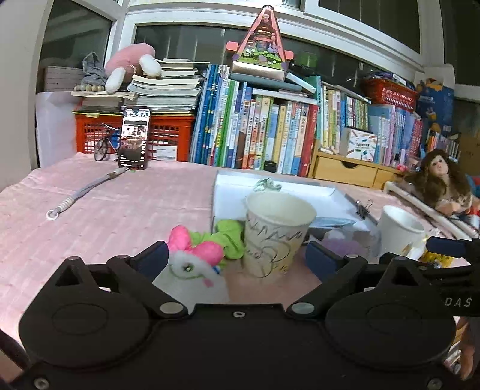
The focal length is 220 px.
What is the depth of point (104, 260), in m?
0.219
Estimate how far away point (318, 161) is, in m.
0.649
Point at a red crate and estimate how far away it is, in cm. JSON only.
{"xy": [382, 91], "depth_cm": 63.6}
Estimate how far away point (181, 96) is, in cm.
53.7
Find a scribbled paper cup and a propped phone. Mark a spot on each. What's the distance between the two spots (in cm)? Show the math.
Scribbled paper cup: pixel (277, 243), depth ~ 20.5 cm
Propped phone: pixel (134, 138), depth ~ 51.6 cm
Gap in the image plane ~ 35.0 cm
Depth gap = 51.6 - 20.5 = 31.1 cm
Total distance = sqrt(gap in the image plane**2 + depth gap**2) = sqrt(35.0**2 + 31.1**2) = 46.8 cm
